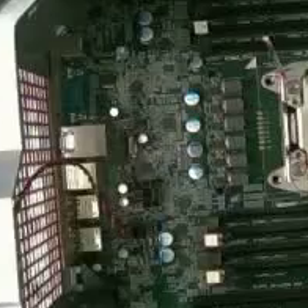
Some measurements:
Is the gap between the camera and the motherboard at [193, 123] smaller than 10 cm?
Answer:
No.
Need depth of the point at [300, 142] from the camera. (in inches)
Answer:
Roughly 13.5 in.
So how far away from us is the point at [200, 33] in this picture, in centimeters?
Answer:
Roughly 33.3 cm.
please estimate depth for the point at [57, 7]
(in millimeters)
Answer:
Roughly 264 mm.
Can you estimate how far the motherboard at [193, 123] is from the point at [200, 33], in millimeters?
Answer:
Roughly 49 mm.
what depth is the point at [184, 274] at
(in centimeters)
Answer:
Roughly 35.6 cm.
